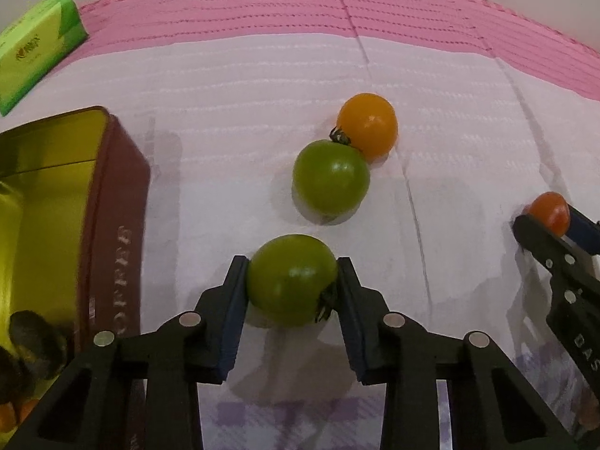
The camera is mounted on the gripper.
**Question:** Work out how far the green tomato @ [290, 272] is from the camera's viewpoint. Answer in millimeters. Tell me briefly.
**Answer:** 98 millimeters or so.

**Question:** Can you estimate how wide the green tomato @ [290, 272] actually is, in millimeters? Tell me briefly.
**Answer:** About 29 millimeters.

